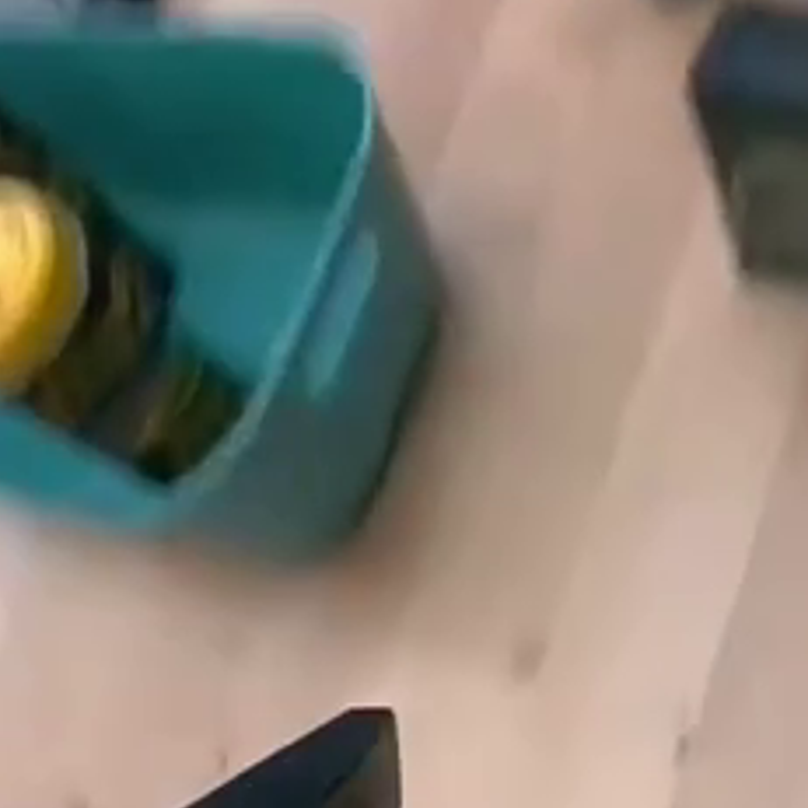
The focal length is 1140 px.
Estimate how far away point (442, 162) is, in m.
0.38
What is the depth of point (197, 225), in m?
0.40
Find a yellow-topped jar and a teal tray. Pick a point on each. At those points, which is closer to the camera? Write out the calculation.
Yellow-topped jar: pixel (36, 302), depth ≈ 26.5 cm
Teal tray: pixel (215, 127), depth ≈ 35.5 cm
Compare the depths: 26.5 < 35.5
Closer: yellow-topped jar
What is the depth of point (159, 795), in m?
0.34
